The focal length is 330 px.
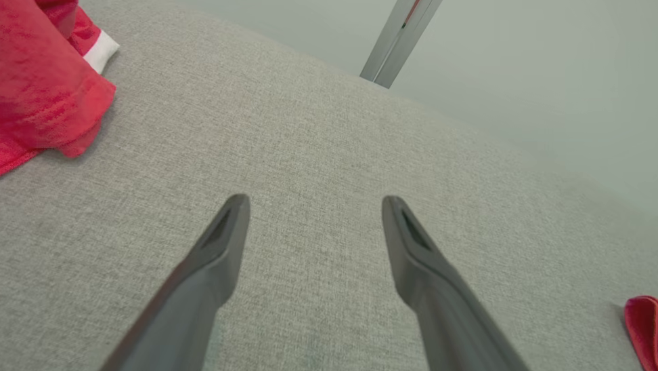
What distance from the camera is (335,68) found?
398 millimetres

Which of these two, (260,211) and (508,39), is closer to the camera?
(260,211)

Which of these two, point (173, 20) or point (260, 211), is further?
point (173, 20)

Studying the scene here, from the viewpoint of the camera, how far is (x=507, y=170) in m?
0.367

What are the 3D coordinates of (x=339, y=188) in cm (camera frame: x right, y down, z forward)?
(0.7, 0.2, 22.7)

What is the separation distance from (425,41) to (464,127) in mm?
334

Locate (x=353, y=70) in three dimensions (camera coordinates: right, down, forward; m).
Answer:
(0.051, -0.247, 0.720)

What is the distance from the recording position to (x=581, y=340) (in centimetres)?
22.3

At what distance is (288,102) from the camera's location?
11.07 inches

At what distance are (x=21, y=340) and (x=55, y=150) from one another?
0.097 meters

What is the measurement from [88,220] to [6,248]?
32 millimetres

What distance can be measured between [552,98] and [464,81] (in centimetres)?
19.2

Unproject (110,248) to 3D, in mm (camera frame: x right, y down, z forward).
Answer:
(-99, 29, 142)

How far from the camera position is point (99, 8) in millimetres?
285

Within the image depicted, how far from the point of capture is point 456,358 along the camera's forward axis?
6.3 centimetres

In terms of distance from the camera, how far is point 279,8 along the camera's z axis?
64.6 cm

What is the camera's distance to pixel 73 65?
0.159m

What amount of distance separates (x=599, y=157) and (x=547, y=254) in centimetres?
72.6

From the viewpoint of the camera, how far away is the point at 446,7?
0.633m

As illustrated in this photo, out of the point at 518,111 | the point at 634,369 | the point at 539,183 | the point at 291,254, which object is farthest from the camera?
the point at 518,111

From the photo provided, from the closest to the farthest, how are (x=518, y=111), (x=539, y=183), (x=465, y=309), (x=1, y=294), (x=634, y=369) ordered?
1. (x=465, y=309)
2. (x=1, y=294)
3. (x=634, y=369)
4. (x=539, y=183)
5. (x=518, y=111)

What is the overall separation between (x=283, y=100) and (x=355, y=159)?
0.081 meters

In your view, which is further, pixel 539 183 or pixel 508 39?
pixel 508 39
